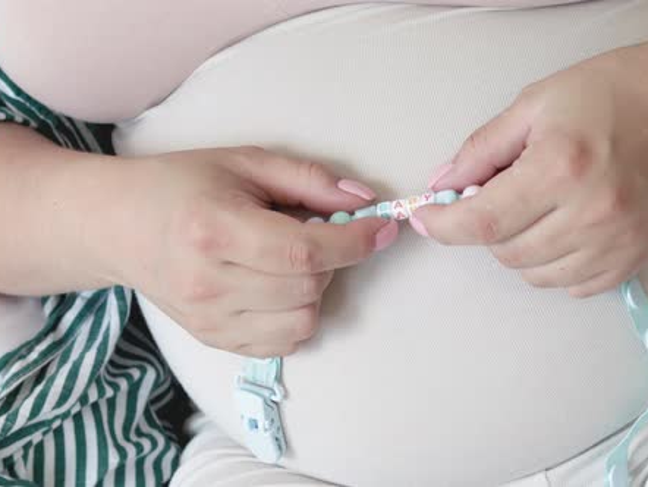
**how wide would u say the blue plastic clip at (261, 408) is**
1.7 centimeters

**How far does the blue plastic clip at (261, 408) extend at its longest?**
4.6 centimeters

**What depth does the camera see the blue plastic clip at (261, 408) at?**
62.3 centimeters

